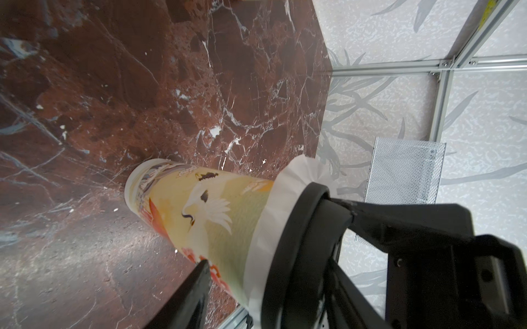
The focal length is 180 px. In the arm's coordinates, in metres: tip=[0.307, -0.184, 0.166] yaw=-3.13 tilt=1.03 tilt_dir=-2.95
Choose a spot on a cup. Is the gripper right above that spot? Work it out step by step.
Cup: pixel (207, 217)
Where the gripper would land: (152, 209)
Gap right in the image ≈ -0.002 m
Gap up in the image ≈ 0.017 m, ignoring height (the point only appears below the landing spot because of the viewpoint)
Image right, in the arm's axes = (cos(yaw), sin(yaw)) = (cos(-3.13), sin(-3.13)) = (-1.000, -0.012)
Image up, in the arm's axes = (-sin(yaw), cos(yaw)) = (0.012, -1.000)
Move = gap right · image right + gap up · image up = -0.002 · (-1.000, -0.012) + 0.017 · (0.012, -1.000) = (0.002, -0.017) m
Target = tip + move = (0.307, -0.184) + (0.002, -0.017) = (0.309, -0.201) m
Distance to move = √(0.002² + (-0.017)²) = 0.017 m
Lined up (within 0.02 m)? 0.017 < 0.02, so yes
